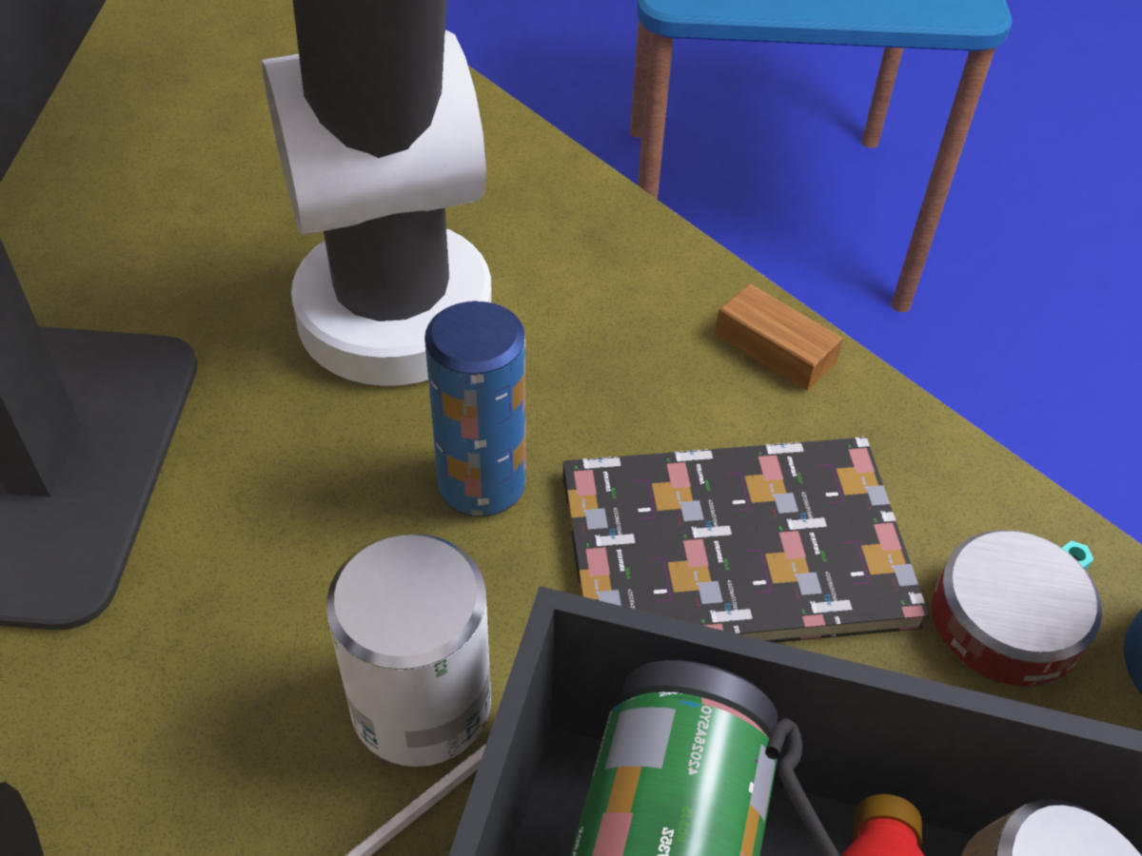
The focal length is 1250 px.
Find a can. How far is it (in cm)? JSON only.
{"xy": [1015, 608], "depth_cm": 67.0}
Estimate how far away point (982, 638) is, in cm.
66.1
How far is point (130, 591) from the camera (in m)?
0.704
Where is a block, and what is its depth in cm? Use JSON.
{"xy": [778, 336], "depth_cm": 81.0}
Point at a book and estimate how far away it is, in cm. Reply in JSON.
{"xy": [746, 539], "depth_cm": 72.0}
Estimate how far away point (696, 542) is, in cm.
71.8
